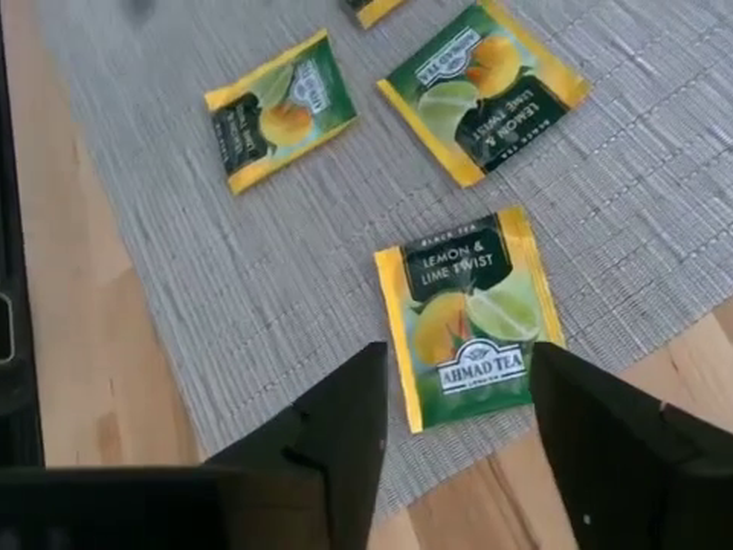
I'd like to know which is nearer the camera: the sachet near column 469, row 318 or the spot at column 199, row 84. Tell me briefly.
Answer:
Looks like the sachet near column 469, row 318.
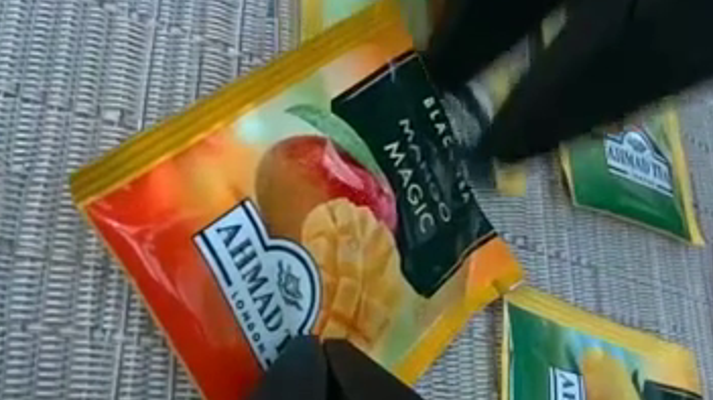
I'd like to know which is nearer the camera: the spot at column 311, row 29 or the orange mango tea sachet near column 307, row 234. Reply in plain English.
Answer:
Looks like the orange mango tea sachet near column 307, row 234.
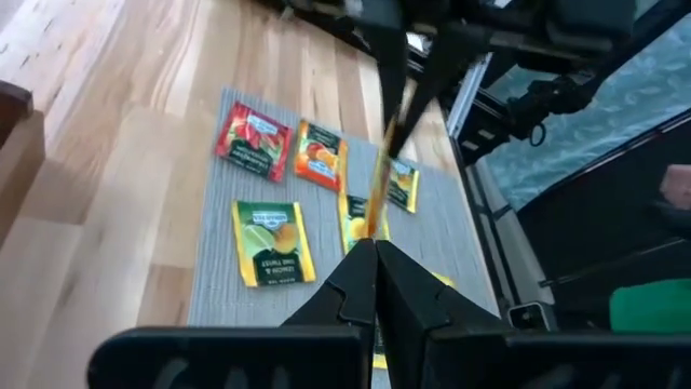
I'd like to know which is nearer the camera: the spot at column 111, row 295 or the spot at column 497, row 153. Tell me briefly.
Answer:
Looks like the spot at column 111, row 295.
